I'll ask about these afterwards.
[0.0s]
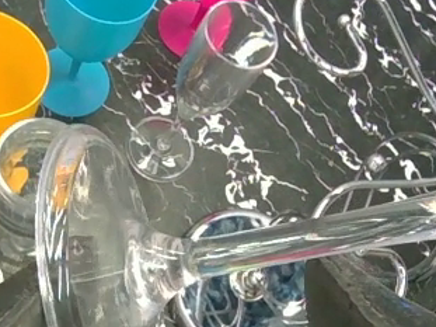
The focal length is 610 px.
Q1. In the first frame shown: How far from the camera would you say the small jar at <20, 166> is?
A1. roughly 37.2cm

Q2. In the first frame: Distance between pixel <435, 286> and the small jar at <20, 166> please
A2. roughly 47.5cm

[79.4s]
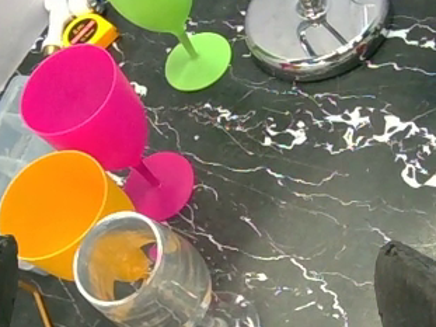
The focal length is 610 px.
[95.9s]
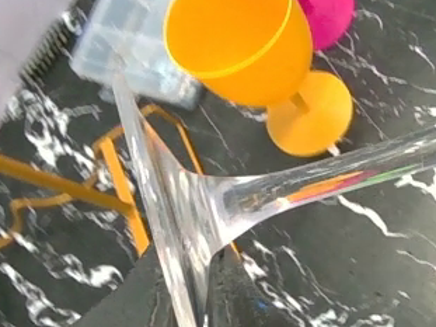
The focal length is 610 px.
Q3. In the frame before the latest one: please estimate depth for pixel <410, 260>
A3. roughly 12.7cm

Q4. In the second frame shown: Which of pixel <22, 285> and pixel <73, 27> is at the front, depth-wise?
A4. pixel <22, 285>

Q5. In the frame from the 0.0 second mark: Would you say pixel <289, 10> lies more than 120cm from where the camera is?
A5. no

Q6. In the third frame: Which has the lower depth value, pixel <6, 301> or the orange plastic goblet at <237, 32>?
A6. the orange plastic goblet at <237, 32>

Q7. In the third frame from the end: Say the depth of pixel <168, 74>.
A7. roughly 62.5cm

